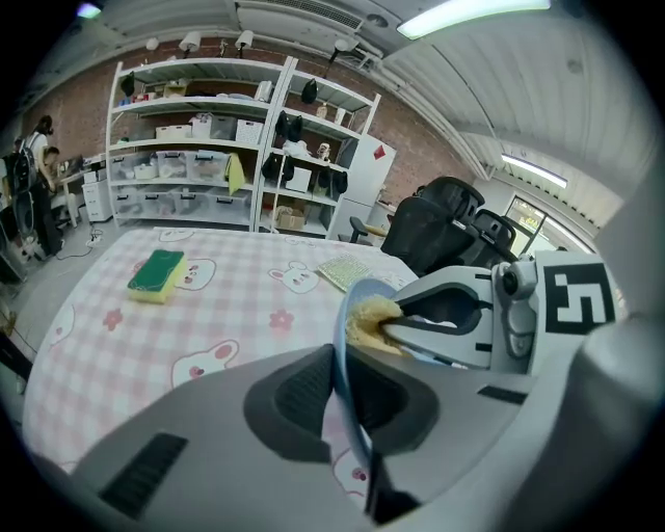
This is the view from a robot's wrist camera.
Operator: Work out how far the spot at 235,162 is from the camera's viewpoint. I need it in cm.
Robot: 127 centimeters
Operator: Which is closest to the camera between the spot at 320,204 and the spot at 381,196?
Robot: the spot at 320,204
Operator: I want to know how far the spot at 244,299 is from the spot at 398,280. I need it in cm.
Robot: 37 centimeters
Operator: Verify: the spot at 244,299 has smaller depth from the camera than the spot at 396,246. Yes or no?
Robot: yes
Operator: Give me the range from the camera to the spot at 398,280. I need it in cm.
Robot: 41 centimeters
